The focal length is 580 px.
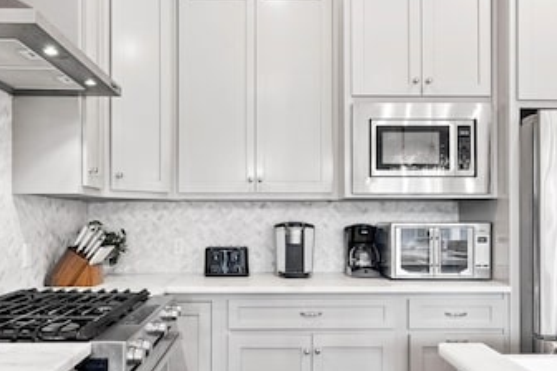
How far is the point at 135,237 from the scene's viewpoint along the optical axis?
11.7 feet

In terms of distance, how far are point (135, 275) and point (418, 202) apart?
179 centimetres

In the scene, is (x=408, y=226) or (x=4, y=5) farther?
(x=408, y=226)

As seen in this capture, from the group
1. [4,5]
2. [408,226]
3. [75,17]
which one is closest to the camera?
[4,5]

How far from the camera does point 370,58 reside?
10.6ft

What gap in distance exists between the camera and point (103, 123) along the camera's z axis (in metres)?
2.99

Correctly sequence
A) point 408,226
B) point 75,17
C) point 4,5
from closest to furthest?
point 4,5
point 75,17
point 408,226

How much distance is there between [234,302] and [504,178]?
156 centimetres

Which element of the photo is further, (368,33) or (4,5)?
(368,33)

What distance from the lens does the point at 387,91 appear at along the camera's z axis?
3205 millimetres

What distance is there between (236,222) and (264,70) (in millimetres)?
937

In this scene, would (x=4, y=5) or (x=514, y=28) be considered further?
(x=514, y=28)

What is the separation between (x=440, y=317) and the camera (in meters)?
2.95

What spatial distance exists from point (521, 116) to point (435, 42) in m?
0.61

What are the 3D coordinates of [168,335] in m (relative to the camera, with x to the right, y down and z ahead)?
(-0.45, 0.62, 2.34)

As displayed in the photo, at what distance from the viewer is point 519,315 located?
2949 millimetres

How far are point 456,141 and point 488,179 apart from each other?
0.88ft

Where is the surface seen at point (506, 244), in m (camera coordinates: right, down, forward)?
(1.19, 0.31, 3.02)

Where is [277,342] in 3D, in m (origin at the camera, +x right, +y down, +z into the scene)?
(0.00, 0.80, 2.92)

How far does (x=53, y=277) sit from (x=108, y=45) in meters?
1.21

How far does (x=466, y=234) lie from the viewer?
3186 mm

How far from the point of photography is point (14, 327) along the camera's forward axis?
1.68 metres

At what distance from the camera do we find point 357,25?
3.23 m
